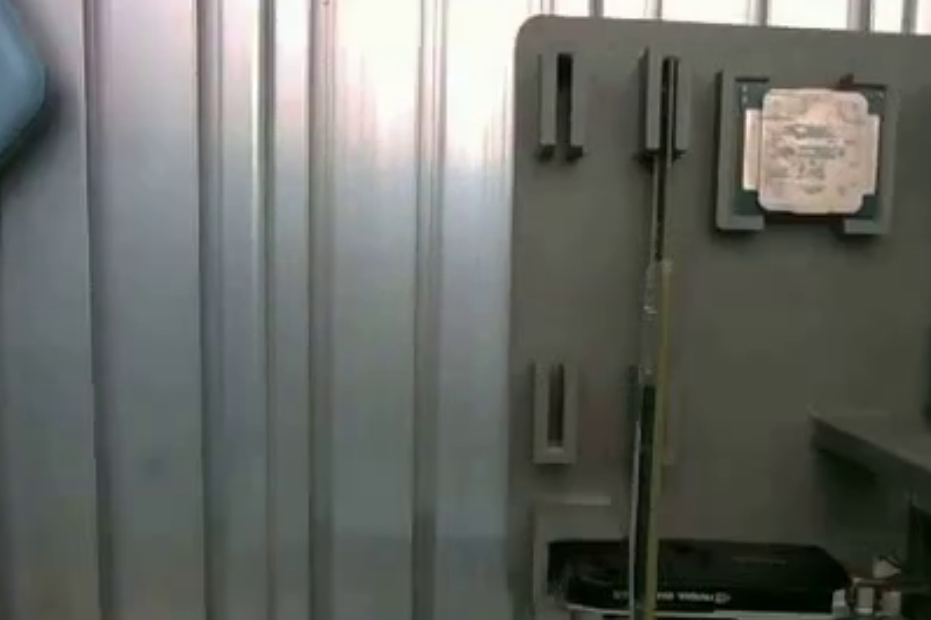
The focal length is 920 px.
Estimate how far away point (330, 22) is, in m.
0.329
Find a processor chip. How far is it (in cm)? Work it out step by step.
Location: (819, 136)
Edge pixels: (811, 90), (811, 214)
Apparent size = 214 − 90 = 124 px
Real size ≈ 4.3 cm
Depth = focal length × real size / apparent size = 920 × 4.3 / 124 = 31.9 cm
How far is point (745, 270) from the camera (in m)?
0.342
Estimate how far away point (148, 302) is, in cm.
33.5
